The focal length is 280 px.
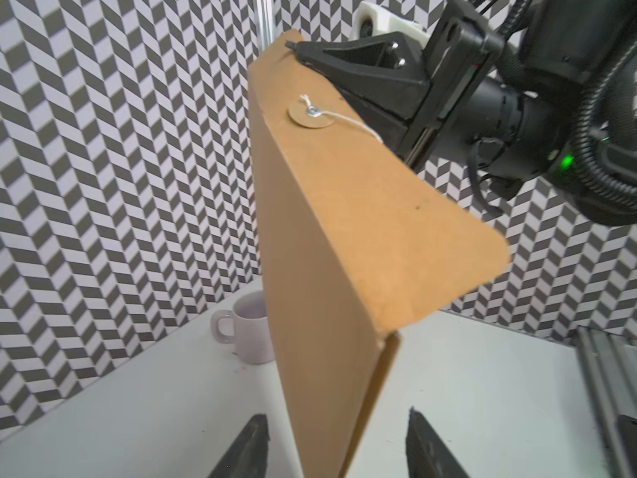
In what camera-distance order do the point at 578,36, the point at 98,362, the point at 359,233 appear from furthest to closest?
the point at 98,362 > the point at 578,36 > the point at 359,233

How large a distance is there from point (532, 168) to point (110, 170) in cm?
55.1

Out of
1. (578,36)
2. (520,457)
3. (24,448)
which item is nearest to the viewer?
(578,36)

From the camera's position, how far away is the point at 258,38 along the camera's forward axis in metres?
0.656

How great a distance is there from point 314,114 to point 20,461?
544 millimetres

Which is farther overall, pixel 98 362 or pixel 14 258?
pixel 98 362

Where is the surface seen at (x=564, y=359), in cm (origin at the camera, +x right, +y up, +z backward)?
(42.0, -19.3, -45.9)

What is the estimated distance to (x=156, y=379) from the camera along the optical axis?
45.0cm

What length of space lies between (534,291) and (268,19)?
76.4 cm

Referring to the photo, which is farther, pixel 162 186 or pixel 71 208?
pixel 162 186

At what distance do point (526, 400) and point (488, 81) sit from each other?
16.73 inches

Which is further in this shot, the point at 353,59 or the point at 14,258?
the point at 14,258

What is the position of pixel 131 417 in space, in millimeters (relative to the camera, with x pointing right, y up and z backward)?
(-272, -243, -392)

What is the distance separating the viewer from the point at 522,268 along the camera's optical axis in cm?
54.1

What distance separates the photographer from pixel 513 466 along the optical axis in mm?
315

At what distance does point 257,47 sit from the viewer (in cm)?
66.3

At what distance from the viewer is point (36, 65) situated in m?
0.380

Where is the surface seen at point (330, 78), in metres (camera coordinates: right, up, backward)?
(0.008, 0.091, -0.179)

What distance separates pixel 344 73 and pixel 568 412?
50.9 cm

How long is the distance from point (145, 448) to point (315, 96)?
1.465 ft

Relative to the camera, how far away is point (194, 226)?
1.952 feet

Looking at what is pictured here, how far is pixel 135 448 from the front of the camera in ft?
1.157

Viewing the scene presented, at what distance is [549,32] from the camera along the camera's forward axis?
185 mm
